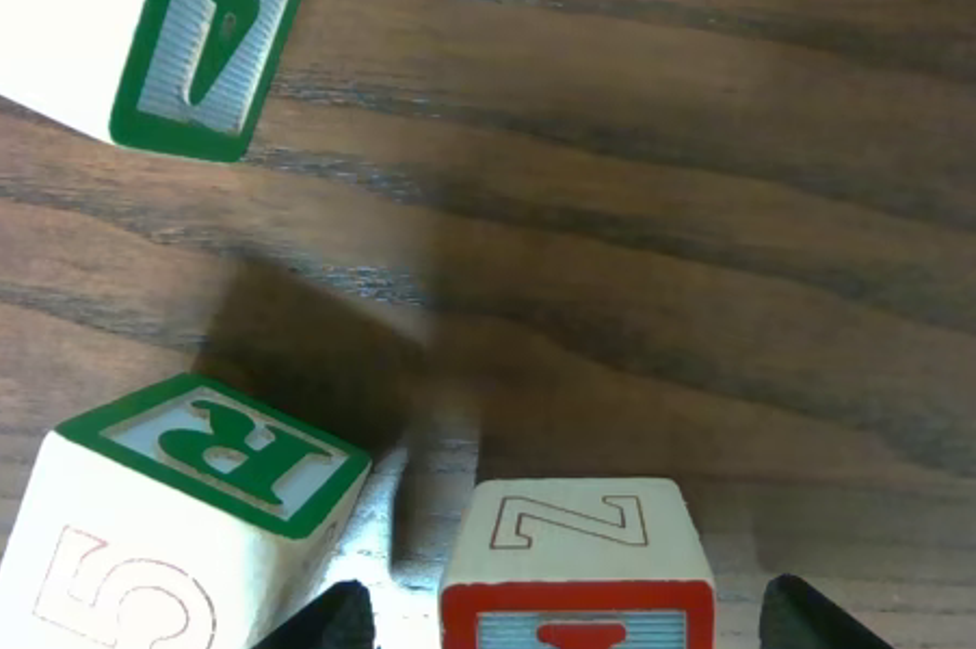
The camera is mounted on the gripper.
To line up the gripper with the cube at (139, 63), which way, right or left, should the cube at (139, 63) be moved in the camera's view? Format: JSON

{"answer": "right"}

If the camera swivels sideways, in which direction, left or right, does the block at (191, 494) get centred before it is lost? Format: JSON

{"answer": "left"}

